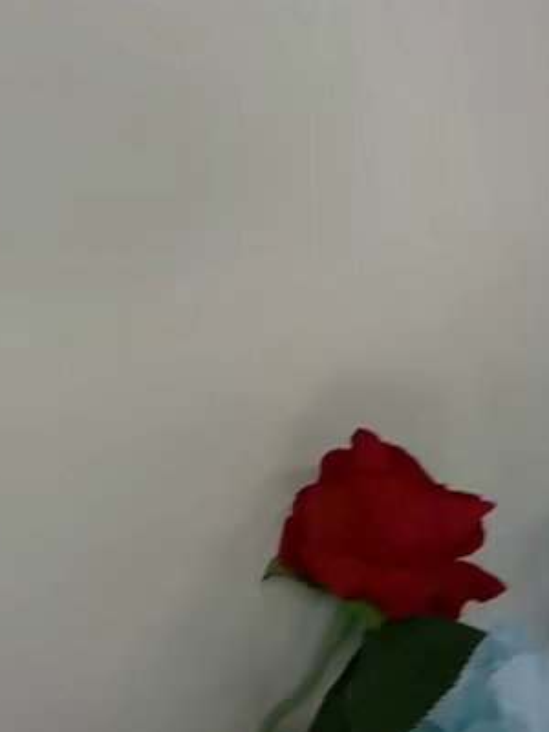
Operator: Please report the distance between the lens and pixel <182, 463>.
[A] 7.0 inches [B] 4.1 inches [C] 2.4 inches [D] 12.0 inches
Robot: D
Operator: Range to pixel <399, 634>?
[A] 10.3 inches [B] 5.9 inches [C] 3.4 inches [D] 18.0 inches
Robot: A
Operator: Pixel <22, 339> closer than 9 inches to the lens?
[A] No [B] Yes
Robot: A
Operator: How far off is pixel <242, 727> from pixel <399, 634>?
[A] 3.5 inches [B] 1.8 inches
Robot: A
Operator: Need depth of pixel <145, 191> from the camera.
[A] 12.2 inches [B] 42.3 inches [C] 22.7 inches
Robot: A
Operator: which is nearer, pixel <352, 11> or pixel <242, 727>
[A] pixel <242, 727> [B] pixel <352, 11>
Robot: A
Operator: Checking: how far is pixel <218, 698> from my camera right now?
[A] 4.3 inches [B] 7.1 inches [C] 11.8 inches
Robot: C
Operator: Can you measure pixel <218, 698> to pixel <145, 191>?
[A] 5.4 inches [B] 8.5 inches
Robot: B
